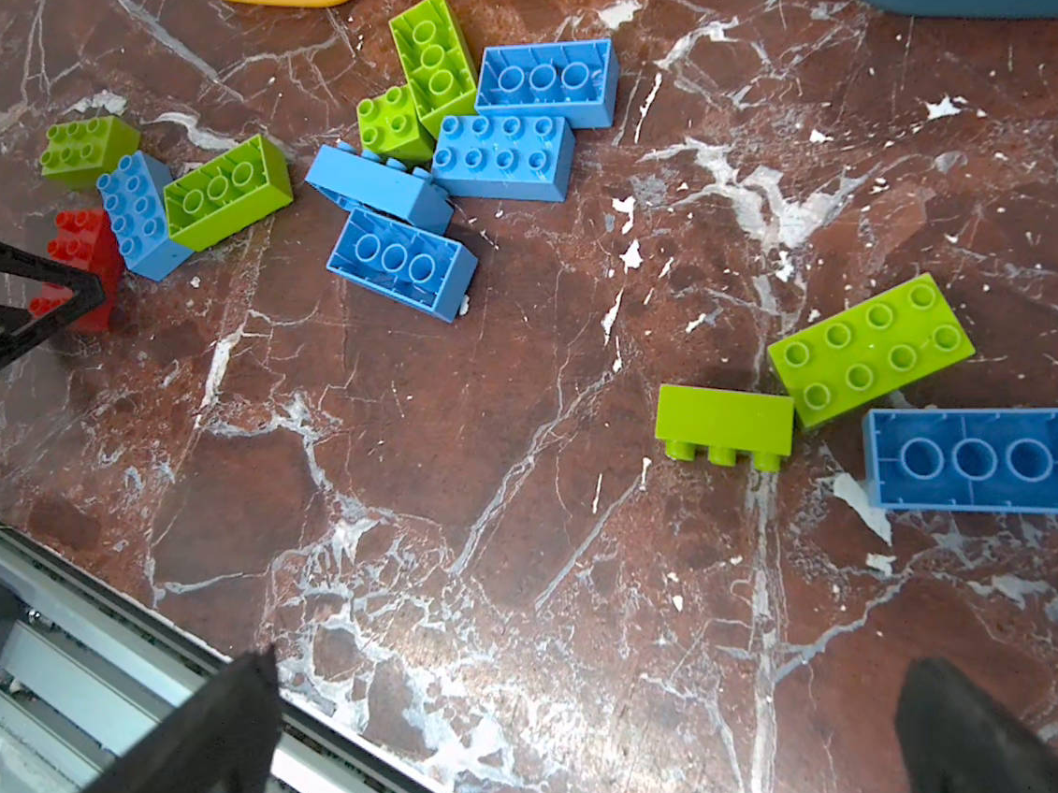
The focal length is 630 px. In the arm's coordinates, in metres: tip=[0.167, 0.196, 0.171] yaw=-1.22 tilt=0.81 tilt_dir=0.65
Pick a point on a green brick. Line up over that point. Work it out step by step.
Green brick: pixel (899, 337)
Going straight down, the gripper lands at: (697, 588)
Error right in the image ~ 0.079 m
Error up in the image ~ 0.083 m
Image right, in the arm's axes = (cos(yaw), sin(yaw)) = (cos(-1.22), sin(-1.22)) = (0.344, -0.939)
Image up, in the arm's axes = (-sin(yaw), cos(yaw)) = (0.939, 0.344)
Move = error right * image right + error up * image up = 0.079 * (0.344, -0.939) + 0.083 * (0.939, 0.344) = (0.105, -0.046) m
Target = tip + move = (0.167, 0.196) + (0.105, -0.046) = (0.272, 0.150) m
Length of the move = sqrt(0.105**2 + (-0.046)**2) = 0.115 m
Lined up before the move (within 0.02 m)? 0.115 >= 0.02, so no
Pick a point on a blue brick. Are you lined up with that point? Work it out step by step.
Blue brick: pixel (943, 457)
Going straight down, the gripper lands at: (697, 588)
Error right in the image ~ 0.089 m
Error up in the image ~ 0.043 m
Image right, in the arm's axes = (cos(yaw), sin(yaw)) = (cos(-1.22), sin(-1.22)) = (0.344, -0.939)
Image up, in the arm's axes = (-sin(yaw), cos(yaw)) = (0.939, 0.344)
Move = error right * image right + error up * image up = 0.089 * (0.344, -0.939) + 0.043 * (0.939, 0.344) = (0.071, -0.069) m
Target = tip + move = (0.167, 0.196) + (0.071, -0.069) = (0.238, 0.127) m
Length of the move = sqrt(0.071**2 + (-0.069)**2) = 0.099 m
Lined up (within 0.02 m)? 0.099 >= 0.02, so no
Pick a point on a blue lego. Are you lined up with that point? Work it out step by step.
Blue lego: pixel (500, 158)
Going straight down, the gripper lands at: (697, 588)
Error right in the image ~ -0.078 m
Error up in the image ~ 0.174 m
Image right, in the arm's axes = (cos(yaw), sin(yaw)) = (cos(-1.22), sin(-1.22)) = (0.344, -0.939)
Image up, in the arm's axes = (-sin(yaw), cos(yaw)) = (0.939, 0.344)
Move = error right * image right + error up * image up = -0.078 * (0.344, -0.939) + 0.174 * (0.939, 0.344) = (0.137, 0.133) m
Target = tip + move = (0.167, 0.196) + (0.137, 0.133) = (0.304, 0.329) m
Length of the move = sqrt(0.137**2 + 0.133**2) = 0.191 m
Lined up (within 0.02 m)? 0.191 >= 0.02, so no
